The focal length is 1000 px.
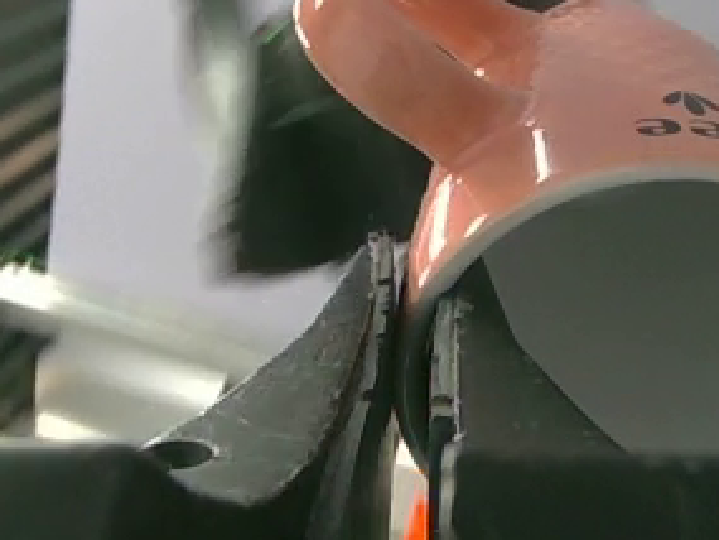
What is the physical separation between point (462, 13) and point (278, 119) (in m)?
0.145

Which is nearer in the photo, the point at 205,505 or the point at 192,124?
the point at 205,505

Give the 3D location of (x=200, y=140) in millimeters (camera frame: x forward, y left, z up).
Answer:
(862, 135, 113)

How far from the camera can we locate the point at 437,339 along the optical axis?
0.350 ft

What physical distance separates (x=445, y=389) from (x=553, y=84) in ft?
0.177

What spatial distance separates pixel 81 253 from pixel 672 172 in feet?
2.934

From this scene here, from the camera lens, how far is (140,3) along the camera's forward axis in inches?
32.16

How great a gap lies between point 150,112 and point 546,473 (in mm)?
860

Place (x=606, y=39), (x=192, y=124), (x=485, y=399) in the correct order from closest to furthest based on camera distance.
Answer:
(x=485, y=399) < (x=606, y=39) < (x=192, y=124)

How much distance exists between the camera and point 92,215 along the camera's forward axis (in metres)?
0.931

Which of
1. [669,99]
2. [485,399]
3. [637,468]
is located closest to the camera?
[637,468]

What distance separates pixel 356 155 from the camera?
1.034ft

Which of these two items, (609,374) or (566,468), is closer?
(566,468)

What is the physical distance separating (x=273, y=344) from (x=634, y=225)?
0.796 m

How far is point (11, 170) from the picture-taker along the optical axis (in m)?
3.087

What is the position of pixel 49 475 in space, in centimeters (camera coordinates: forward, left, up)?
(3.6, 1.1, -0.7)

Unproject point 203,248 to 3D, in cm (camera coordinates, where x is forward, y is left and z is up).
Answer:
(91.6, 13.9, 2.1)

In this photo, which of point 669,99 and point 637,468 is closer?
point 637,468

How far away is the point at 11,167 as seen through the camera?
3.086m

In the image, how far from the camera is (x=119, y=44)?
0.839 m

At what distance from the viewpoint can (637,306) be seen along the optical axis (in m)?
0.162

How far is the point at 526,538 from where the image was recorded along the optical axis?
0.034 m

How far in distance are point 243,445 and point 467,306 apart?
0.139 feet
